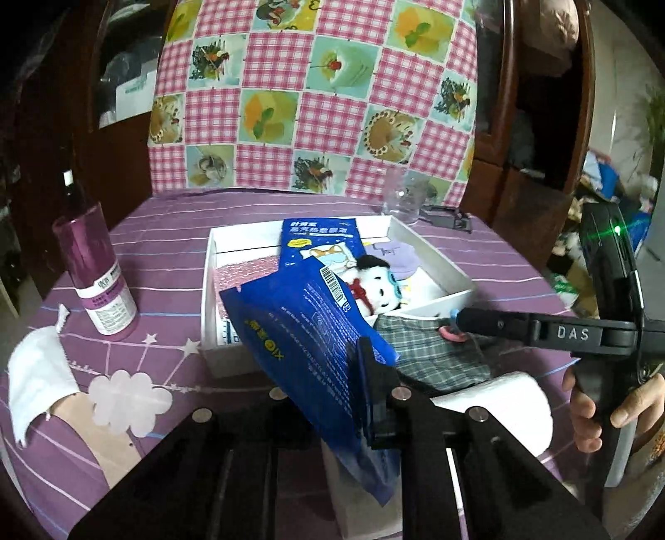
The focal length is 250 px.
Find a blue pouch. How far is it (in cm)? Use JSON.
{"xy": [333, 241], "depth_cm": 29.7}
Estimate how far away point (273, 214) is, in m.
0.440
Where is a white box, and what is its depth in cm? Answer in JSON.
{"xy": [439, 287], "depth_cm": 29.9}
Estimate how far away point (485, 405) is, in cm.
10.9
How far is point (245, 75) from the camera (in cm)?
34.3
